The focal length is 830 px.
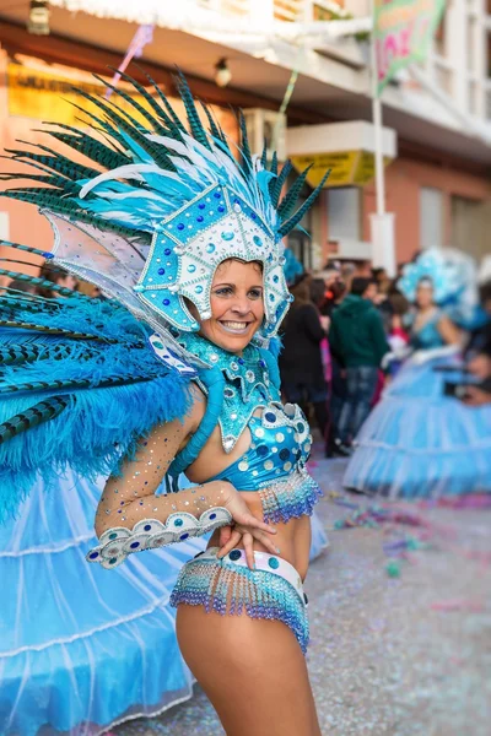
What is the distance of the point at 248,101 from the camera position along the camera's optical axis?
8.60m

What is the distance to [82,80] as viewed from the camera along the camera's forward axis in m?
7.08

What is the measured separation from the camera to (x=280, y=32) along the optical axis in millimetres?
6012

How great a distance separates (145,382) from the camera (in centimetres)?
176

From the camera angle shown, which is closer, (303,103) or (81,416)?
(81,416)

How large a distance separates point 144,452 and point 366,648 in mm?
2130

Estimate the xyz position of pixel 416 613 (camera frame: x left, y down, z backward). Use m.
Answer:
(-0.13, 0.18, -0.61)

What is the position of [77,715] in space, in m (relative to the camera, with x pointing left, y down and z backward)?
(0.53, 1.09, -2.61)

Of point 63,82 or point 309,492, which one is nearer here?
point 309,492

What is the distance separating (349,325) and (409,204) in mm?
5773

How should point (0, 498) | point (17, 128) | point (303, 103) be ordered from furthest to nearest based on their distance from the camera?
point (303, 103) → point (17, 128) → point (0, 498)

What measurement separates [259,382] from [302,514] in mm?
329

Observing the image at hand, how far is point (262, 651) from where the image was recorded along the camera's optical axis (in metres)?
1.75

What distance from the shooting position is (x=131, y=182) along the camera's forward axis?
199cm

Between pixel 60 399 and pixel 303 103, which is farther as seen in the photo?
pixel 303 103

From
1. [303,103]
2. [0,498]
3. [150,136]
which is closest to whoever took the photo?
[0,498]

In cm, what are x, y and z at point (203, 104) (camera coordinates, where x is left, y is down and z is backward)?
(11, -66, -208)

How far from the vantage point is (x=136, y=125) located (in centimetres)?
200

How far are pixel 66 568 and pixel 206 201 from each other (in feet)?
4.92

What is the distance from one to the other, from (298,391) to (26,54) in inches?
136

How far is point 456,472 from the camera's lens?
0.42 m

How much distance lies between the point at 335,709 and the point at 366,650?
523 mm

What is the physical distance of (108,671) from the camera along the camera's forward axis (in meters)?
2.67
